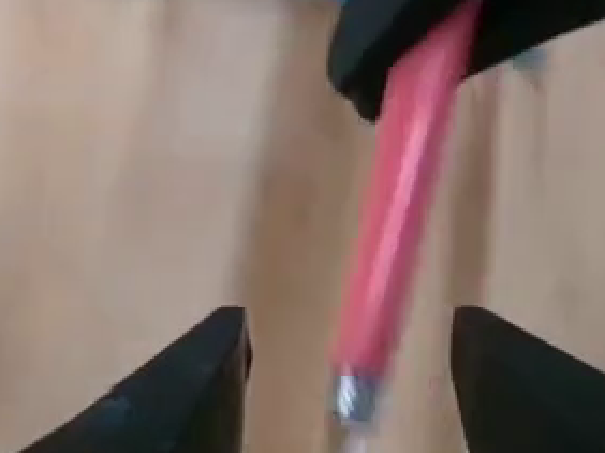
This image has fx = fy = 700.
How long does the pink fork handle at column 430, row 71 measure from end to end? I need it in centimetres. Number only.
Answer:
7.1
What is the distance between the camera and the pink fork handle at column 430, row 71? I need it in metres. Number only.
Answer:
0.142
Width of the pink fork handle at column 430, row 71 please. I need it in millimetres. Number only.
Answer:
12
